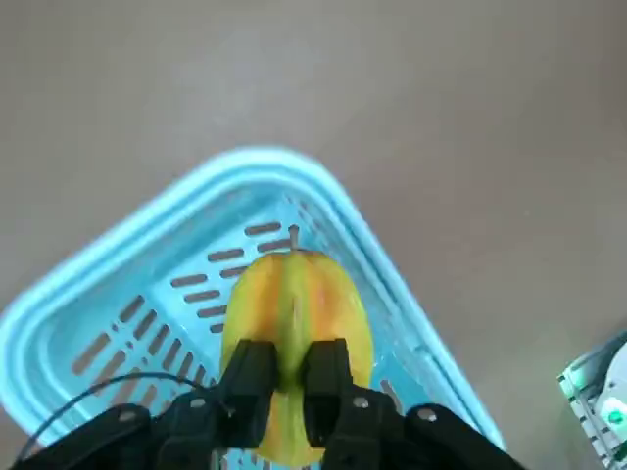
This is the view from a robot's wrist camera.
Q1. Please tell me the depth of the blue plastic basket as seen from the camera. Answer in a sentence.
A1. The blue plastic basket sits 38.2 centimeters from the camera.

